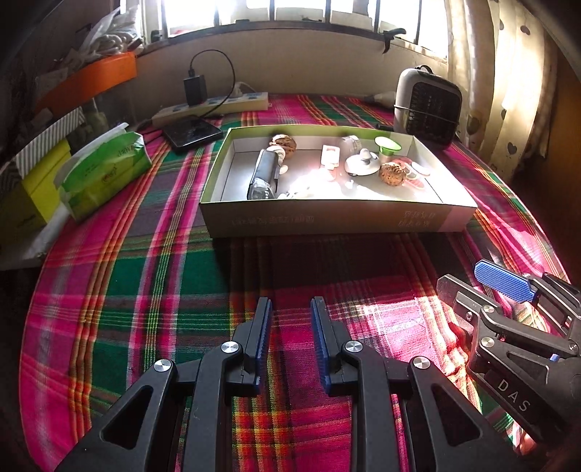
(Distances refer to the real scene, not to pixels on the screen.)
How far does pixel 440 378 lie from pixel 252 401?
9.4cm

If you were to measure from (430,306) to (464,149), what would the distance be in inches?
17.17

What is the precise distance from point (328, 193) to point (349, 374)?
17.0cm

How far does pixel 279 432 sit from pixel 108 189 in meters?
0.300

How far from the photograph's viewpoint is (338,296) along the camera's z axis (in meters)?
0.142

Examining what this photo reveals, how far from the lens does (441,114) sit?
0.818 feet

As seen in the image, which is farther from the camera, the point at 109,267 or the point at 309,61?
the point at 309,61

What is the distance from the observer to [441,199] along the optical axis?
209 millimetres

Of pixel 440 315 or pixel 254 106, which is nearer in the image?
pixel 440 315

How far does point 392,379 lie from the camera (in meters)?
0.061

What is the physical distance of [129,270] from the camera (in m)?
0.151

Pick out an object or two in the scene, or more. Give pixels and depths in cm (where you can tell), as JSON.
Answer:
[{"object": "dark phone", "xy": [191, 131], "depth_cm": 30.2}, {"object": "shallow cardboard box", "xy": [338, 218], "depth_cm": 16.0}, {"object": "yellow box", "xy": [33, 188]}, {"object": "dark clear-ended case", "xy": [263, 174]}, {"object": "walnut", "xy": [391, 173], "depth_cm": 20.3}, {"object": "green-topped cup", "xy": [387, 146], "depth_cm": 22.1}]

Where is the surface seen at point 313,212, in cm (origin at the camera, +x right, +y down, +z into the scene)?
(1.6, -2.4, 15.4)

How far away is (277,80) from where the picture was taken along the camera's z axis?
463mm

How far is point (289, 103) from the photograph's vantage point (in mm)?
426

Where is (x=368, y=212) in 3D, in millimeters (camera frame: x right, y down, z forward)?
(57, -25, 156)

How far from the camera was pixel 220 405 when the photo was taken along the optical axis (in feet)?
0.166

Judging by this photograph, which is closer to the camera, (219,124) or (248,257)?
(248,257)
